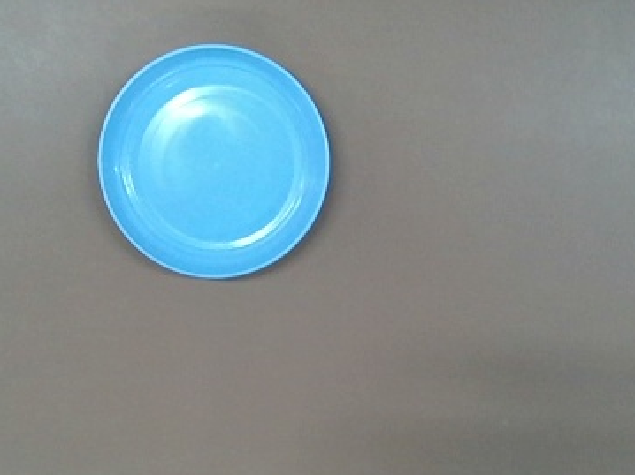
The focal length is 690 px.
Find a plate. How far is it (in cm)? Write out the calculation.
Position in the image: (213, 149)
Edge pixels: (214, 45), (214, 278)
Apparent span = 278 - 45 = 233 px
Physical span ≈ 19.9 cm
Depth = focal length × physical span / apparent span = 690 × 19.9 / 233 = 58.9 cm
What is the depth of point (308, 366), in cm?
63.2
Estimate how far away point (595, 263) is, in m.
0.61
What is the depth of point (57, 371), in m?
0.64
